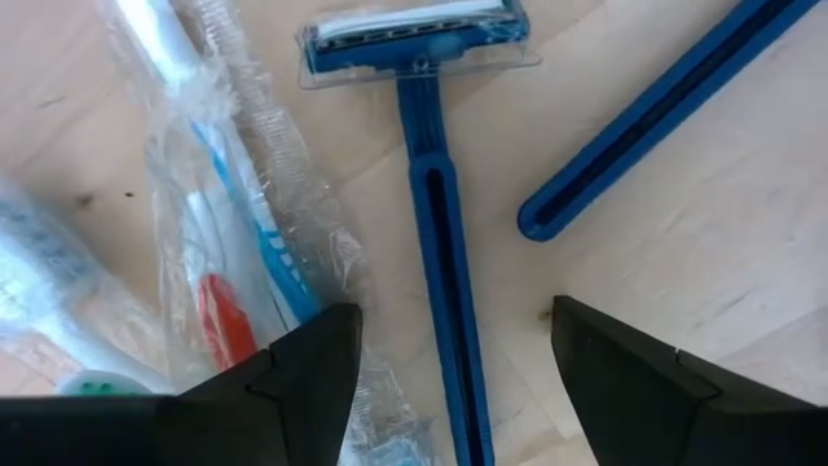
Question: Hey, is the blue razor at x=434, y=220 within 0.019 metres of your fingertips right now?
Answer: no

